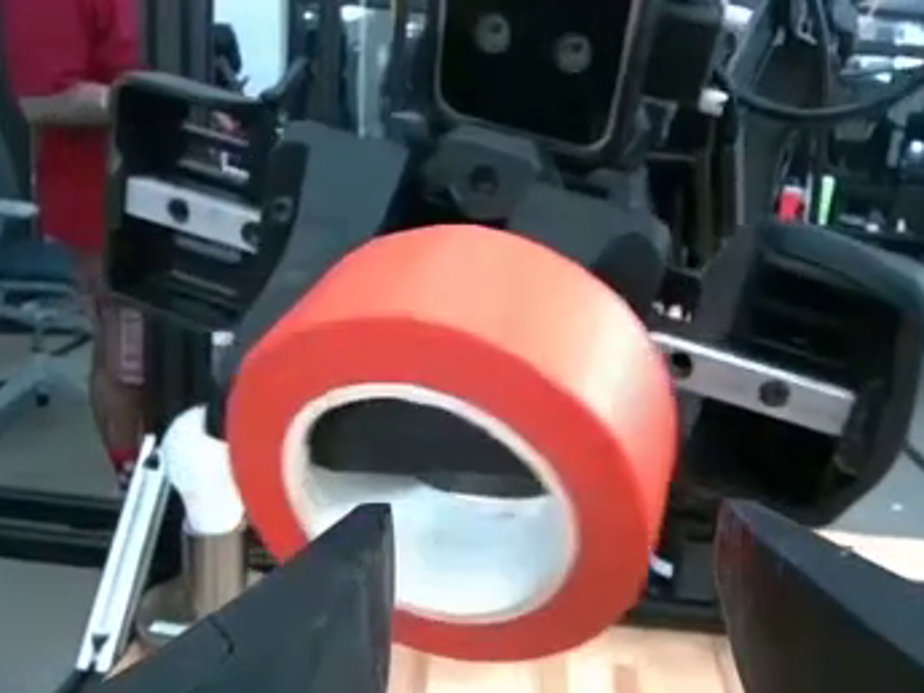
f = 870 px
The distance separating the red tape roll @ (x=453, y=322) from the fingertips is 3 cm.
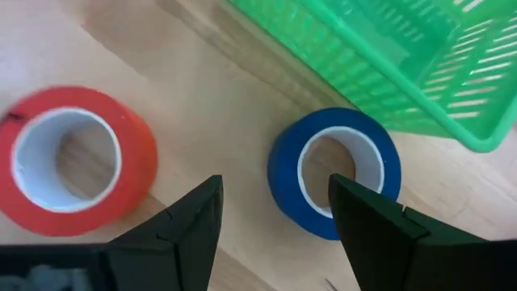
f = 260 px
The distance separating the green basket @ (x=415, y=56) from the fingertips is 12 cm.
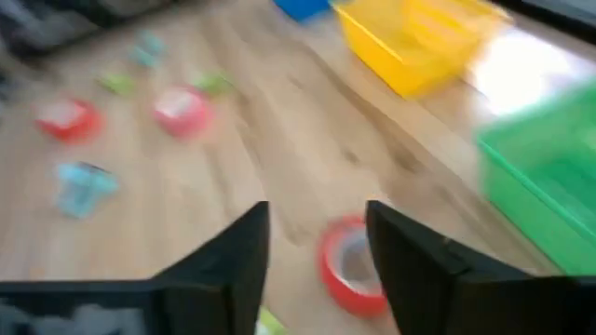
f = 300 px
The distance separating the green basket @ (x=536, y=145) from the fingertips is 21 cm.
